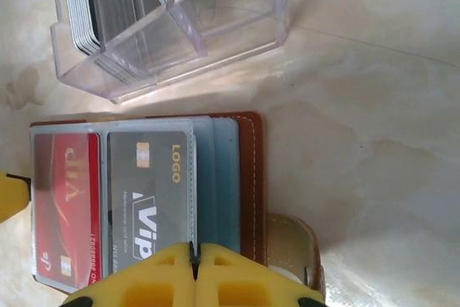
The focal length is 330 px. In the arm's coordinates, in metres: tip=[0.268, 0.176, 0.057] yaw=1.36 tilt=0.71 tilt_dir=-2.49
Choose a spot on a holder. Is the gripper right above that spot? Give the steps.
Holder: pixel (178, 60)
Spot straight below the gripper: (246, 232)
Gap right in the image: about -0.035 m
Gap up in the image: about 0.070 m
Image right, in the arm's axes = (cos(yaw), sin(yaw)) = (cos(1.36), sin(1.36)) = (0.209, 0.978)
Image up, in the arm's axes = (-sin(yaw), cos(yaw)) = (-0.978, 0.209)
Move = gap right * image right + gap up * image up = -0.035 * (0.209, 0.978) + 0.070 * (-0.978, 0.209) = (-0.076, -0.020) m
Goal = tip + move = (0.268, 0.176) + (-0.076, -0.020) = (0.192, 0.156) m
Length of the move = sqrt((-0.076)^2 + (-0.020)^2) = 0.079 m
Lined up (within 0.02 m)? 0.079 >= 0.02, so no
